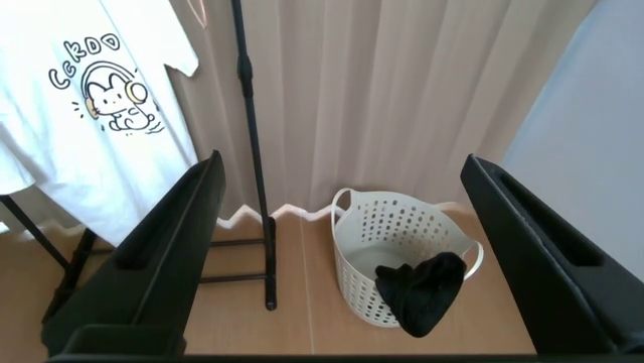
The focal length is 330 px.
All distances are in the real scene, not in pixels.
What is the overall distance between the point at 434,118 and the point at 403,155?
194mm

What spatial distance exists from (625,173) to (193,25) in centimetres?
123.6

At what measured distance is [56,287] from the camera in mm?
1217

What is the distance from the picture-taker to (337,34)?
93.7 centimetres

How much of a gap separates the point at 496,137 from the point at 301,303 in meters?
0.982

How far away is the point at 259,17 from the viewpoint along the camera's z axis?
894mm

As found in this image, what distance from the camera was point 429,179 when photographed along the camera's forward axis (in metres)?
1.447

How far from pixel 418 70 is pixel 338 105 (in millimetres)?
276

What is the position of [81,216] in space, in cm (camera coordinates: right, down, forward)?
(-64.1, 9.5, 86.8)

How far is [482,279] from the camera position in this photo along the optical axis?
52.11 inches

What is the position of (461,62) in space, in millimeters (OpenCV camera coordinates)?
(441, -373, 1033)

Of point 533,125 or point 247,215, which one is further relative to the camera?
point 247,215

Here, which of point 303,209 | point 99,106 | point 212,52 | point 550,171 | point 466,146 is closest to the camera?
point 99,106

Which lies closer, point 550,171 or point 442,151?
point 550,171

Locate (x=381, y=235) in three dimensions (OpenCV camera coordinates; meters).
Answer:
(0.244, 0.219, 1.326)

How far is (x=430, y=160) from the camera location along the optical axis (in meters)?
1.358

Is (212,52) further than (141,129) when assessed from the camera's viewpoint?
Yes

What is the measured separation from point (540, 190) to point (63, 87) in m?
1.440

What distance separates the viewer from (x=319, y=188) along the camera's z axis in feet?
4.585

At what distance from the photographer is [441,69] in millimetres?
1043

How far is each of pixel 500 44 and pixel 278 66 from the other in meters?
0.687

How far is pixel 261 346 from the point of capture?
1105 mm

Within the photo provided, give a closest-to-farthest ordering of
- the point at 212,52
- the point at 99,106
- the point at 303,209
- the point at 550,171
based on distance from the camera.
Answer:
the point at 99,106
the point at 212,52
the point at 550,171
the point at 303,209
